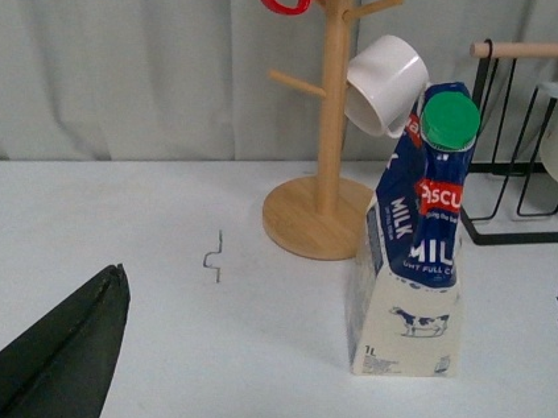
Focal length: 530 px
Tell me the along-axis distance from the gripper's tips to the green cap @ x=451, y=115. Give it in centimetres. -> ~17.4 cm.
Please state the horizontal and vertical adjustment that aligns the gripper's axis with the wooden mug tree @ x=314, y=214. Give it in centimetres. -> 2.0 cm right / 23.5 cm down.
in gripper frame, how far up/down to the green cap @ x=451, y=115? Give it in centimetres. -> 4.9 cm down.
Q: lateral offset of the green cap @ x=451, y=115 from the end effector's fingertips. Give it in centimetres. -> 7.9 cm right.
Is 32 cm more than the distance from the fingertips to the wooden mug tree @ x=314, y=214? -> Nope.
